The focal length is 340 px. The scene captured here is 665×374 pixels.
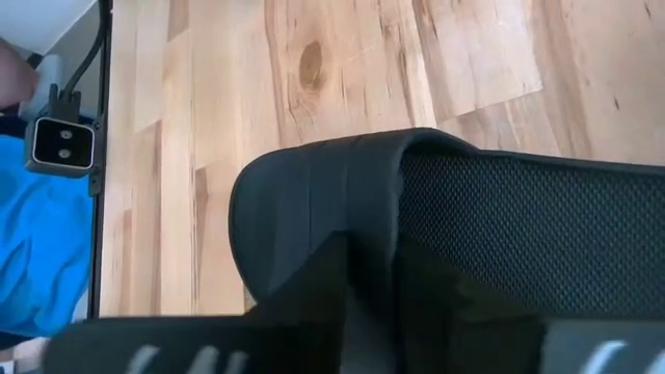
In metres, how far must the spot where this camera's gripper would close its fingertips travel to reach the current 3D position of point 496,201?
0.05

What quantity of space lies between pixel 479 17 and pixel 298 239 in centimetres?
12.7

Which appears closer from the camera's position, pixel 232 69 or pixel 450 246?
pixel 450 246

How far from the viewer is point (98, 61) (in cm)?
36.4

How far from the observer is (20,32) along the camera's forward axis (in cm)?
243.4

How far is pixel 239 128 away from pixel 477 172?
0.536 ft

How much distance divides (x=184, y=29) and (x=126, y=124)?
0.355ft

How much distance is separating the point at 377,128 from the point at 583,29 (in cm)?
9.1

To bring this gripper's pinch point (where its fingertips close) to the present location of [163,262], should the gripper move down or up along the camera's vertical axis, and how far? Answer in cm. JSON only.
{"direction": "down", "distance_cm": 3.8}

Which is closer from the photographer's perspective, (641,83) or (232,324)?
(232,324)

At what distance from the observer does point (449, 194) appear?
12.3 cm

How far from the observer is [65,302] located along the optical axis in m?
0.67

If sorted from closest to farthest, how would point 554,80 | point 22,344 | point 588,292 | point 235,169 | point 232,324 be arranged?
point 232,324 → point 588,292 → point 554,80 → point 235,169 → point 22,344

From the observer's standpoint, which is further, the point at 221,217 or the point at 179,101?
the point at 179,101

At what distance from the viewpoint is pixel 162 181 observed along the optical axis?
10.62 inches

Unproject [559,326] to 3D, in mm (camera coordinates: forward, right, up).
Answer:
(35, 23, -15)

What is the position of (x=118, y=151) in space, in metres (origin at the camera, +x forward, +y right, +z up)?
(0.318, -0.211, 0.035)

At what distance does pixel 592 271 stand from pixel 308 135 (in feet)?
0.47

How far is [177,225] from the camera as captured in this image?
0.820 ft

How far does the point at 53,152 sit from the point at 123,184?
62 millimetres

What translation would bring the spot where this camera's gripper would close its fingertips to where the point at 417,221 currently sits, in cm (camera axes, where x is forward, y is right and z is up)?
(1.8, 1.9, 0.5)

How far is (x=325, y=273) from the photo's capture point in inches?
2.90

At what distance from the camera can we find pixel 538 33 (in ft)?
0.45

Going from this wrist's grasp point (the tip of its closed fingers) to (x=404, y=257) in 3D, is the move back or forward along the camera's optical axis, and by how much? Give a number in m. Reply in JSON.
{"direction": "back", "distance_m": 0.024}

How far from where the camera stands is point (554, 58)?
0.13 m

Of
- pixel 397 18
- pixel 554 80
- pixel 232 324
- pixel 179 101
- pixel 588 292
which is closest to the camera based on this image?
pixel 232 324

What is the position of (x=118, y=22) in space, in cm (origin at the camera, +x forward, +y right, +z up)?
(36.3, -24.2, 18.0)
